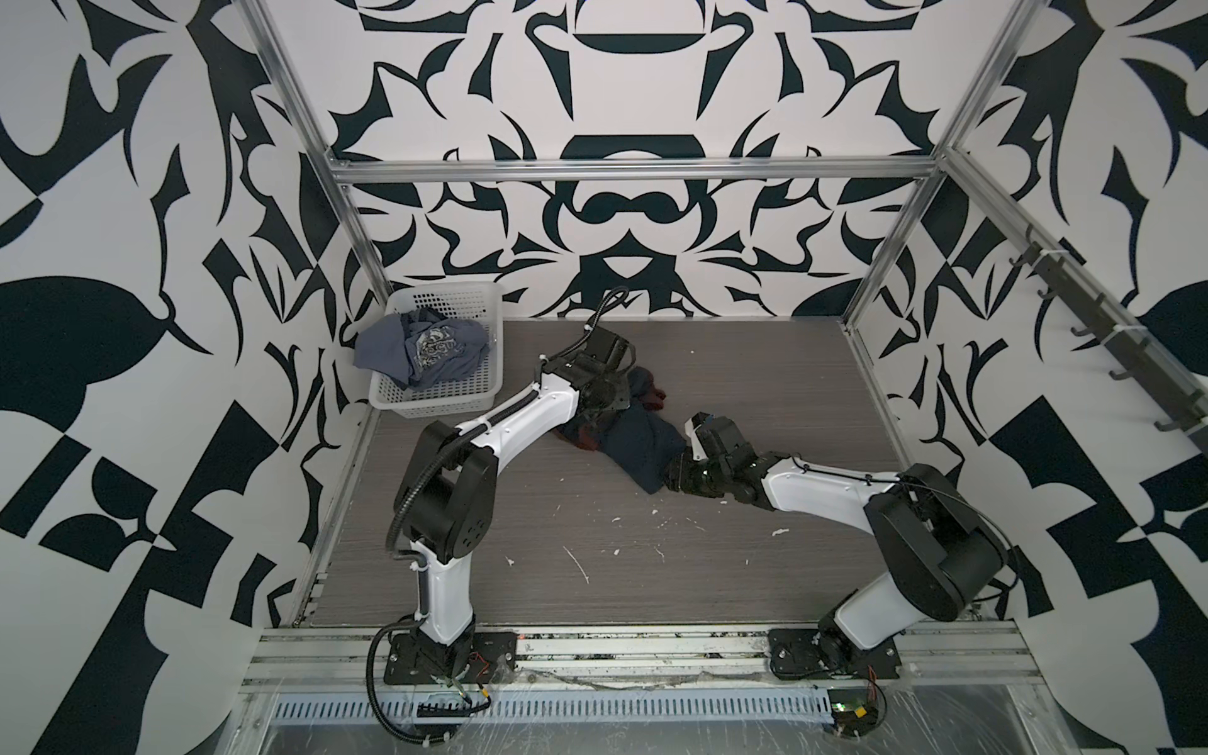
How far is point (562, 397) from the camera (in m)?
0.629
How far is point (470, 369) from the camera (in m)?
1.091
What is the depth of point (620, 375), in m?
0.850
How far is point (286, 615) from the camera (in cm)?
84.2
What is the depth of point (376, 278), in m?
1.146
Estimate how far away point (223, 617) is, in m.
0.709
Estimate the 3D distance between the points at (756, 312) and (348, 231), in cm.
99.8
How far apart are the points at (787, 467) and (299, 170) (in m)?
0.996
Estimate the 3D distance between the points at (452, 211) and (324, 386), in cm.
45.0
